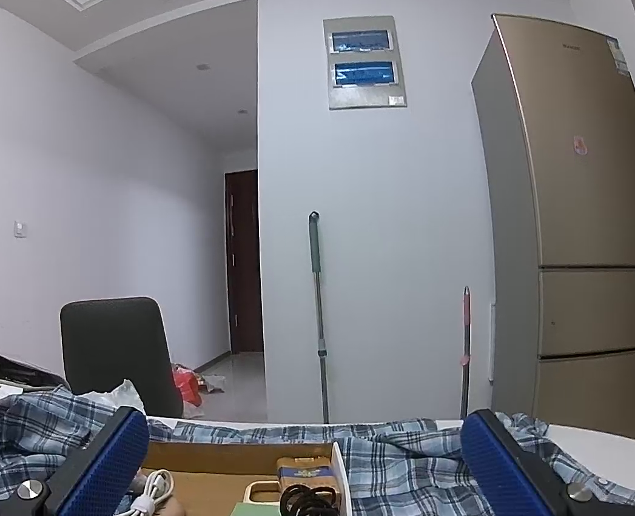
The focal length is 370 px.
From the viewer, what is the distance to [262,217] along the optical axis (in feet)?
5.047

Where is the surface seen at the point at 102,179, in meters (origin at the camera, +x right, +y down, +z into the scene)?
(-1.448, -0.578, 2.202)

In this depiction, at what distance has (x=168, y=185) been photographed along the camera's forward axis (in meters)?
3.098

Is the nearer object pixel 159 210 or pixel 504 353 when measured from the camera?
pixel 504 353

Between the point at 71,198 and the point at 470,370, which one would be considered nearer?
the point at 470,370

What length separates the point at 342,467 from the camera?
0.309 m

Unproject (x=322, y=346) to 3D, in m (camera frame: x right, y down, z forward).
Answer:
(0.023, 0.348, 1.444)

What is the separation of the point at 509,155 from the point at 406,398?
1.000 meters

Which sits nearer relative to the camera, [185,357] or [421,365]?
[421,365]

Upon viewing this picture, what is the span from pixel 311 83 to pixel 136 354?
1.300 meters

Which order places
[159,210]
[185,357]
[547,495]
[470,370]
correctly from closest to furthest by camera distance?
[547,495] → [470,370] → [159,210] → [185,357]

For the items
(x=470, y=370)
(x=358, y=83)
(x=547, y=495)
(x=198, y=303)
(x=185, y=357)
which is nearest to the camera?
(x=547, y=495)

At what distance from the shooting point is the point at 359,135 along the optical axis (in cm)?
149.2

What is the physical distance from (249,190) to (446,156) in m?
3.229

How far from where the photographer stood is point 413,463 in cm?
35.6

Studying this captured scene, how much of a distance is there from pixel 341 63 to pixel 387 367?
1318 mm

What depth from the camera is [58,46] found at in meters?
1.624

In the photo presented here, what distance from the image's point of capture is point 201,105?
3.031 metres

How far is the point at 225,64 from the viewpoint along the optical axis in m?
2.356

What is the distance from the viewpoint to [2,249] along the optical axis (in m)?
1.356

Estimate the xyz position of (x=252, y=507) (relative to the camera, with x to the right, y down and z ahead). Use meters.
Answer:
(-0.057, 0.220, 0.274)

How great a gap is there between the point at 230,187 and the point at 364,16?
3169 mm

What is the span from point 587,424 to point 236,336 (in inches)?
154.45
